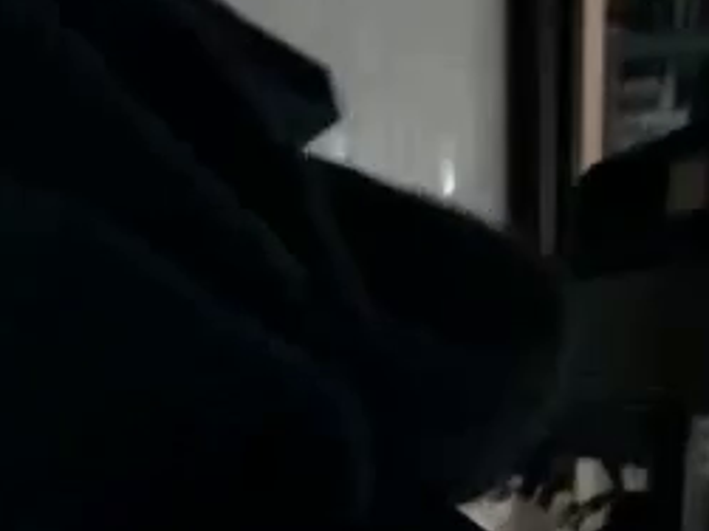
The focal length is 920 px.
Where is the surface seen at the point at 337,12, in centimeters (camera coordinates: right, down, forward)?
(-0.7, -8.5, 31.6)

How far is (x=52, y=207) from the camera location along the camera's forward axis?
0.098 m

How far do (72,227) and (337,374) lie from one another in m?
0.034

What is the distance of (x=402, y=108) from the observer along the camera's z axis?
36.8cm

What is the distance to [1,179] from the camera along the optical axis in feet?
0.319

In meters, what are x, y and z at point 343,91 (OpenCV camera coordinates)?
(-0.005, -0.060, 0.325)

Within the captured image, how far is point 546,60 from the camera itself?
0.483 m

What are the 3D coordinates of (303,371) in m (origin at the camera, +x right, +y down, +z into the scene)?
(-0.006, 0.012, 0.102)

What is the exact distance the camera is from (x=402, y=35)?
0.363 meters

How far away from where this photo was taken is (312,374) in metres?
0.102

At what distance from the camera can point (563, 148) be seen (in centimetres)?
50.5

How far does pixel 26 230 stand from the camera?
97 mm

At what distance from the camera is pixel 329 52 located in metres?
0.313
